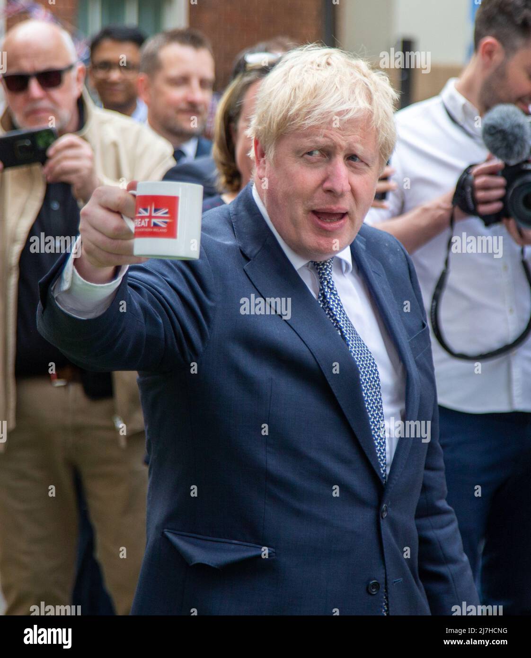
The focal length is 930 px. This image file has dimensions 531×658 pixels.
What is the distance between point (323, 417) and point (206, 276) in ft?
1.28

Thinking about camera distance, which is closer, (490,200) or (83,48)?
(490,200)

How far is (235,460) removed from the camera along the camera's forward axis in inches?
76.0

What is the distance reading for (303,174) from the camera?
2.05 m

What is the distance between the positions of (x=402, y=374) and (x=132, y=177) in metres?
1.85

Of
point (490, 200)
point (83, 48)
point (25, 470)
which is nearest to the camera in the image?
point (490, 200)

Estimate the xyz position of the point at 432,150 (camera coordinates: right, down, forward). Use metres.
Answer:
(0.57, -0.61, 3.17)

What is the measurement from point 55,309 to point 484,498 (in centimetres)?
186

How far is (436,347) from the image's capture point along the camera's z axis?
10.4 ft

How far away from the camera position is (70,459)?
3.64 metres

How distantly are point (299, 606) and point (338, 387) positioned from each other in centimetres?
46

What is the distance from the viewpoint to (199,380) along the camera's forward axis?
1.91 metres

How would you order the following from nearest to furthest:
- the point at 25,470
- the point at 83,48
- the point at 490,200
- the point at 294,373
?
the point at 294,373
the point at 490,200
the point at 25,470
the point at 83,48

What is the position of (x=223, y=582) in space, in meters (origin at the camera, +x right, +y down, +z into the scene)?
(-0.09, 0.53, 1.93)

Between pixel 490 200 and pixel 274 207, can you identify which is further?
pixel 490 200

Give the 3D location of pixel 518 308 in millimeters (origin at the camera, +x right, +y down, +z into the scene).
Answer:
(838, -67, 3086)

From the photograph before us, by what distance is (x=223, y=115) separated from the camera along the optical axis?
3340 mm

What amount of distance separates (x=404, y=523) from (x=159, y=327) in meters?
0.79

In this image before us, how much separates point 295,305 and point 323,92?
466mm

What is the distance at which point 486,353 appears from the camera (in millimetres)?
3076

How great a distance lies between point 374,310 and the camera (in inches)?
89.4

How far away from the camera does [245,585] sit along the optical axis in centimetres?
193

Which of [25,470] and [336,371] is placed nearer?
[336,371]
